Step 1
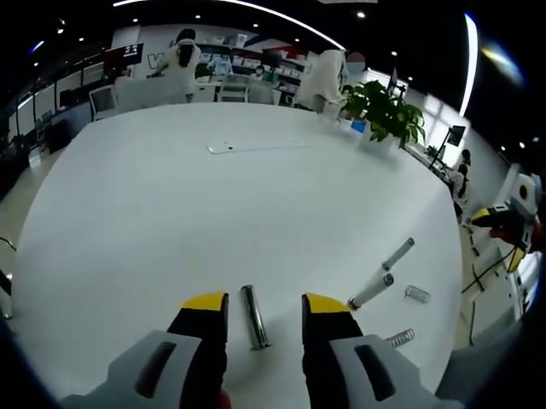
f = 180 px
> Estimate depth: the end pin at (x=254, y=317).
Depth: 0.134 m.
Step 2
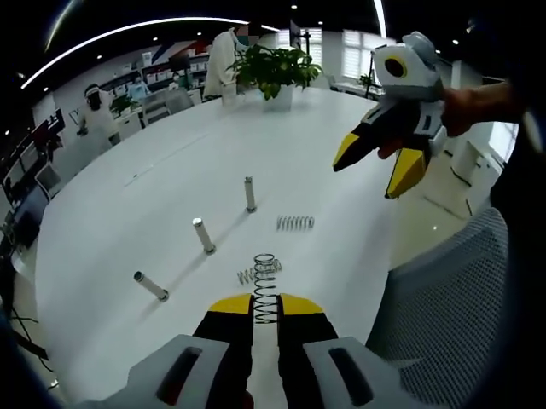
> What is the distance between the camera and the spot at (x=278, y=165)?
0.375 m.
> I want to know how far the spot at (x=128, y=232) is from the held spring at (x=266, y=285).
0.261 m
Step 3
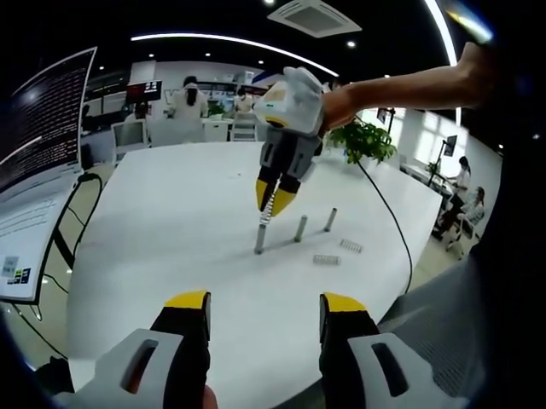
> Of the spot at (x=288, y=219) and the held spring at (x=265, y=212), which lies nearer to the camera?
The closer one is the held spring at (x=265, y=212).
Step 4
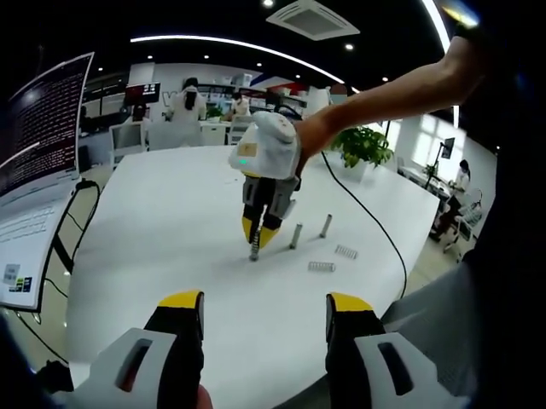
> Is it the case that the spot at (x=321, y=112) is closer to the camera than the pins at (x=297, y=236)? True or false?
True
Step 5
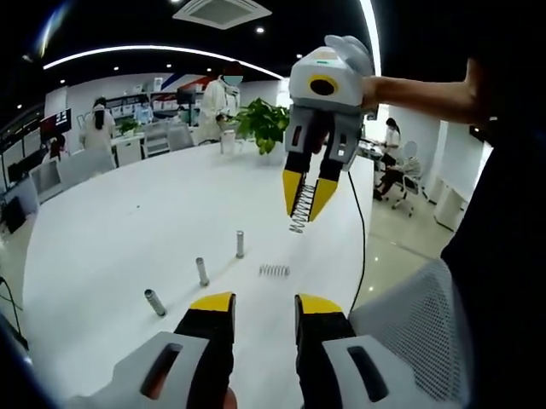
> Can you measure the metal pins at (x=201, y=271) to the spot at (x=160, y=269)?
Just about 0.103 m.
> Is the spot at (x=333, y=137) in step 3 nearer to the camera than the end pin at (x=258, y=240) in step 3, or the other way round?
the end pin at (x=258, y=240) in step 3
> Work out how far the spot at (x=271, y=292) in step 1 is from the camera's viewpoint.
0.162 m or so.
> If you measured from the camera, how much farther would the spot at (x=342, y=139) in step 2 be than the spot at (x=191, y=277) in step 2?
Approximately 0.281 m.
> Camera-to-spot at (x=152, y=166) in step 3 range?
Depth: 0.623 m.
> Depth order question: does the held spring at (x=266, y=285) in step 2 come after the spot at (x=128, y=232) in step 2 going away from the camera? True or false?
False
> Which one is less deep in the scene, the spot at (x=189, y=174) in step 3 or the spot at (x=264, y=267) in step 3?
The spot at (x=264, y=267) in step 3 is closer.
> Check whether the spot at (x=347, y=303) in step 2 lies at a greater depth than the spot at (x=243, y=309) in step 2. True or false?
True
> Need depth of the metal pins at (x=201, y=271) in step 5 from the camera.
It's 0.250 m away.
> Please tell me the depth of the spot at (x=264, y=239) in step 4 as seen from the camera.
Looks like 0.281 m.
